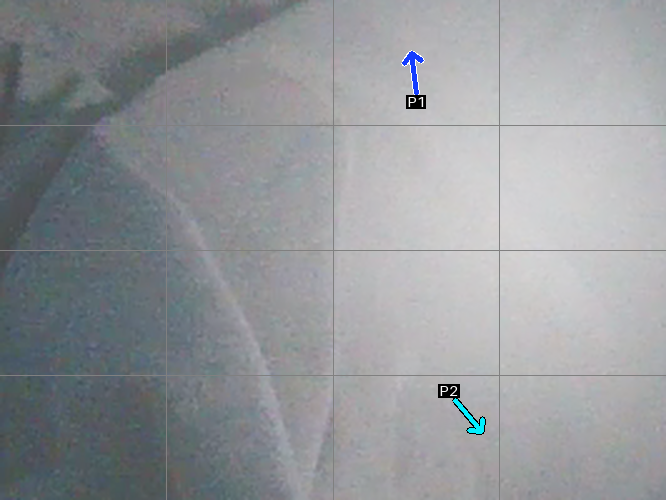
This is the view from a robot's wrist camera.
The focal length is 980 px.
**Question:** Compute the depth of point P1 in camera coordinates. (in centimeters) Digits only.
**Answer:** 27.8

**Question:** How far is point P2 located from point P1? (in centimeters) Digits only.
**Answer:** 10.5

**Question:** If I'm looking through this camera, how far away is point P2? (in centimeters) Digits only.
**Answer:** 26.0

